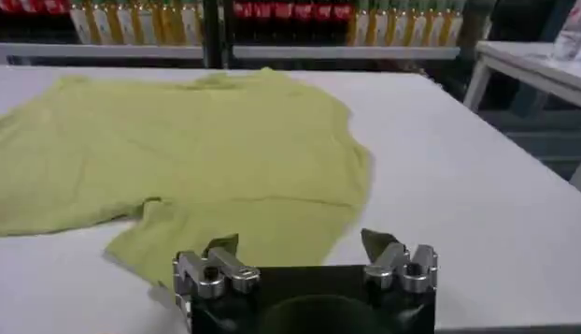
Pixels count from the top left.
From point (x=425, y=211), how far is point (x=241, y=27)?
1. 71 cm
2. 104 cm
3. 153 cm
2.
How far off is point (x=297, y=151) from point (x=292, y=227)?
1. 14 cm
2. 56 cm
3. 23 cm
4. 36 cm
1.
please estimate depth for point (x=510, y=110)
1. 483 cm
2. 234 cm
2.
